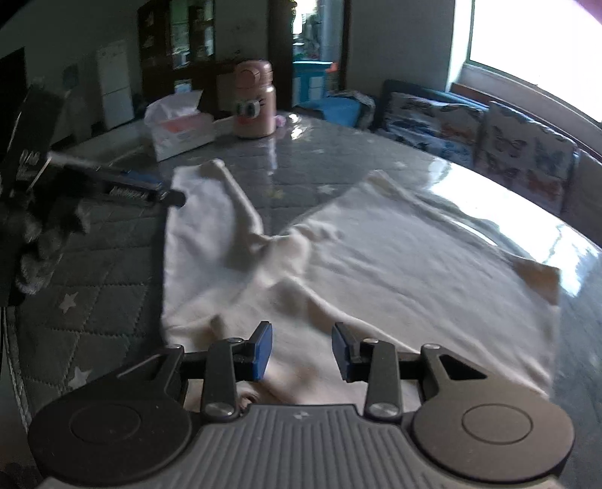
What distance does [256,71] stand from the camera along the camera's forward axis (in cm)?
41.4

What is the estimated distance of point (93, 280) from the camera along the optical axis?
0.221 metres

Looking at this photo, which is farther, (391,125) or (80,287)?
(391,125)

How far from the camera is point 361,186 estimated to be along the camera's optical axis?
13.23 inches

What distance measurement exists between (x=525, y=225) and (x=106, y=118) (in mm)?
4867

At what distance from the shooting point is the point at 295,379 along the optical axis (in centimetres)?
16.2

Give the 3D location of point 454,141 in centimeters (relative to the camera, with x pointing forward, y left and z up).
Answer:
(135.3, -89.6, 69.5)

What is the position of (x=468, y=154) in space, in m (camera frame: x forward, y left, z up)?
(1.335, -0.977, 0.620)

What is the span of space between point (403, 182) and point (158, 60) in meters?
4.692

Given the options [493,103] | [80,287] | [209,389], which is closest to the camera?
[209,389]

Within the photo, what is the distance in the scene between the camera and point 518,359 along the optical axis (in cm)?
17.0

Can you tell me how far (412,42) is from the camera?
1.376 m

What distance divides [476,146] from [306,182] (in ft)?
5.007

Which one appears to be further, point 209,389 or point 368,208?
point 368,208

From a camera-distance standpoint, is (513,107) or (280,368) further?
(513,107)

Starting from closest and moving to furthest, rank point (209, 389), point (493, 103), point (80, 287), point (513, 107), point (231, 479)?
point (231, 479) < point (209, 389) < point (80, 287) < point (493, 103) < point (513, 107)

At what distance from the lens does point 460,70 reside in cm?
165.7

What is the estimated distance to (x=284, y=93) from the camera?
2.465 meters

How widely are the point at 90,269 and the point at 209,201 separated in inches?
6.32

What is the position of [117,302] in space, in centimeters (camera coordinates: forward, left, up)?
(20.5, 16.0, -3.7)

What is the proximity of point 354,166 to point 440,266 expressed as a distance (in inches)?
8.94

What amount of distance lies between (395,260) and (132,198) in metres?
0.238

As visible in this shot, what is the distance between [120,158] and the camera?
457 mm
